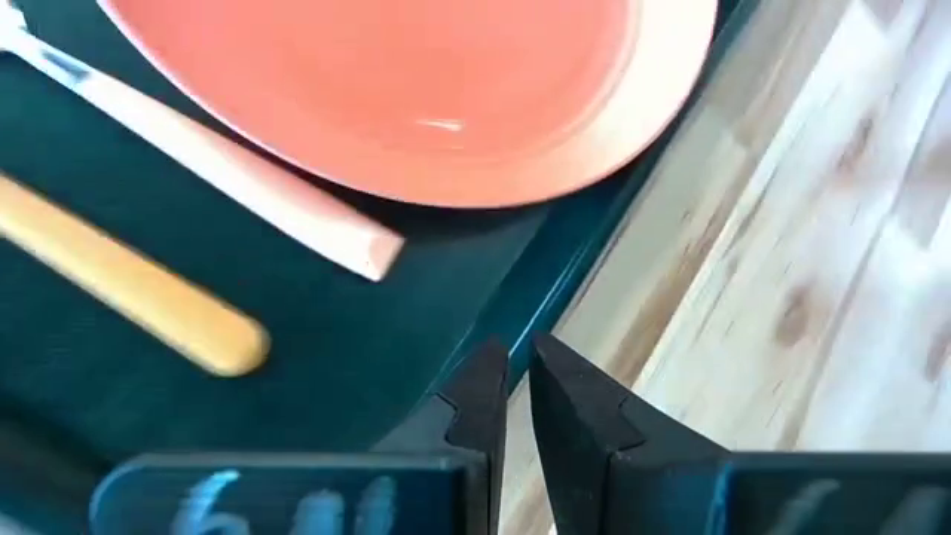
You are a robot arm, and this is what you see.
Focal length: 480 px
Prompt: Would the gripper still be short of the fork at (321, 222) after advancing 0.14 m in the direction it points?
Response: No

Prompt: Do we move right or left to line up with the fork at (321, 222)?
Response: Left

